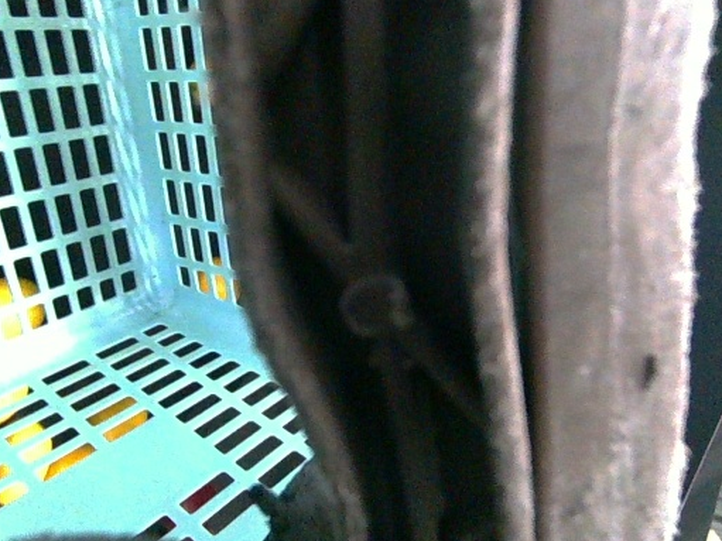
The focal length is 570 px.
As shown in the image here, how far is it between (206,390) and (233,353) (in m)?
0.036

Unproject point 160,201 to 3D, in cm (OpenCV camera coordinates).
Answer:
(-11.9, -4.1, 33.6)

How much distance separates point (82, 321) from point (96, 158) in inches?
3.71

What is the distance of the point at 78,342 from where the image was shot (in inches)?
12.89

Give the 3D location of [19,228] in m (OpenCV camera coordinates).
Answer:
(-0.179, -0.022, 0.297)

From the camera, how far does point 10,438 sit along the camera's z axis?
0.872ft

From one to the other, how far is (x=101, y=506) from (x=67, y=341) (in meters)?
0.124

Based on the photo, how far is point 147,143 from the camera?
32.2cm

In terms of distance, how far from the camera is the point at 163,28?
11.58 inches

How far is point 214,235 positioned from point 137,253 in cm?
4.7

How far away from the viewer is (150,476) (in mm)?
244

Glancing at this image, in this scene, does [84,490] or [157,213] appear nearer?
[84,490]

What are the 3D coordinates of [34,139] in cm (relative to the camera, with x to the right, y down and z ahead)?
(-16.4, -6.6, 28.4)

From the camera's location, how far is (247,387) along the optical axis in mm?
303

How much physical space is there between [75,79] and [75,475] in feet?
0.640

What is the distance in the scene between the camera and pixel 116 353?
1.080ft

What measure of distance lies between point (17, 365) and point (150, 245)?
9.6 centimetres

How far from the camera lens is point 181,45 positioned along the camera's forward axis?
29.4 centimetres

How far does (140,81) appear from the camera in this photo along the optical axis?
30.8cm
